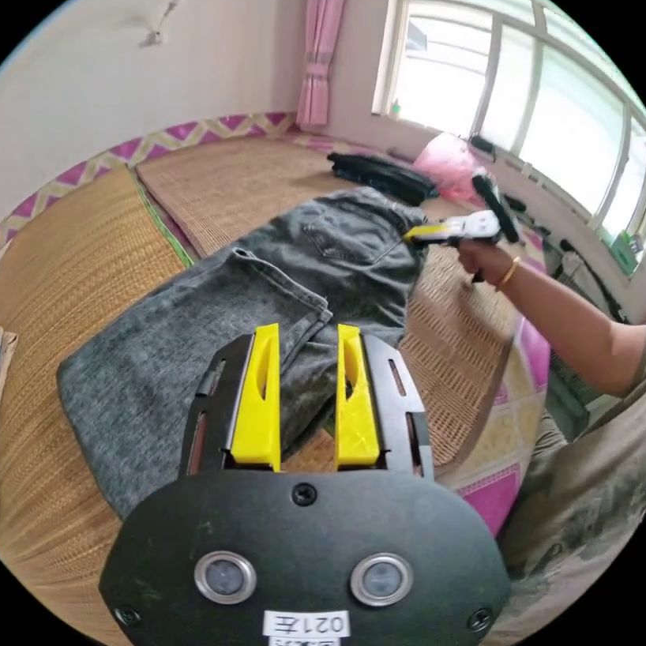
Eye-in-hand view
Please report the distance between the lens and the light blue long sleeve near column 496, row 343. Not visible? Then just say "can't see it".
can't see it

Point column 179, row 142 or point column 223, row 189: which one is farther away from the camera?
point column 179, row 142

Estimate, in the real 3D scene, the distance from point column 428, row 252 to the grey jeans near column 245, row 309. Not visible? Then just say "can't see it".
approx. 33.1 cm

